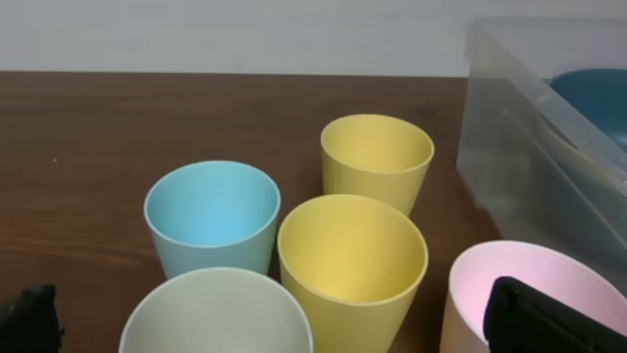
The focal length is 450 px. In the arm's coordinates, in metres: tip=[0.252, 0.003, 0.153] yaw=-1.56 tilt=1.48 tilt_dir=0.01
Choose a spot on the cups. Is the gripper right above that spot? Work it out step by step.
Cups: at (261, 345)
Where the gripper would land: below the image
Error right in the image ≈ 0.003 m
Error up in the image ≈ 0.073 m
Image right, in the arm's axes = (cos(yaw), sin(yaw)) = (cos(-1.56), sin(-1.56)) = (0.011, -1.000)
Image up, in the arm's axes = (-sin(yaw), cos(yaw)) = (1.000, 0.011)
Move = error right × image right + error up × image up = 0.003 × (0.011, -1.000) + 0.073 × (1.000, 0.011) = (0.073, -0.002) m
Target = tip + move = (0.252, 0.003) + (0.073, -0.002) = (0.325, 0.001) m
Length of the move = √(0.073² + (-0.002)²) = 0.073 m
Lined up (within 0.02 m)? 0.073 ≥ 0.02, so no
